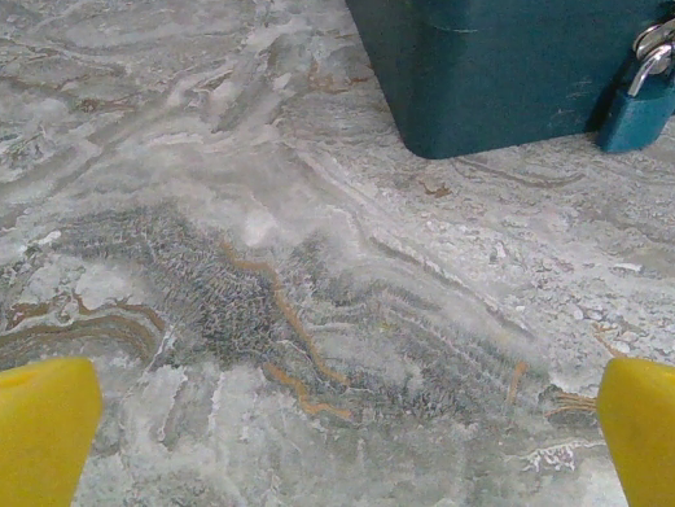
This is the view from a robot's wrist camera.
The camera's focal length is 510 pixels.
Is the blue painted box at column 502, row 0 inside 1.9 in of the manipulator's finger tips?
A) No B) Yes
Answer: A) No
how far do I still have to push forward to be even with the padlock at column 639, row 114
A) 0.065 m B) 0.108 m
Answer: B) 0.108 m
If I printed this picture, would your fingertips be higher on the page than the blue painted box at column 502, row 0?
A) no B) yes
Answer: A) no
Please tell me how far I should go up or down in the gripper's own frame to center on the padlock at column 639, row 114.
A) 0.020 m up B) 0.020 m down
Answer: A) 0.020 m up
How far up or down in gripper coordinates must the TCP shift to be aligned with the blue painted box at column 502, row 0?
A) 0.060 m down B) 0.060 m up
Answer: B) 0.060 m up
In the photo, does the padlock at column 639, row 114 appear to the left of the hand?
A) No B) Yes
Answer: A) No
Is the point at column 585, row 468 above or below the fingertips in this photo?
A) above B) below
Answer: B) below
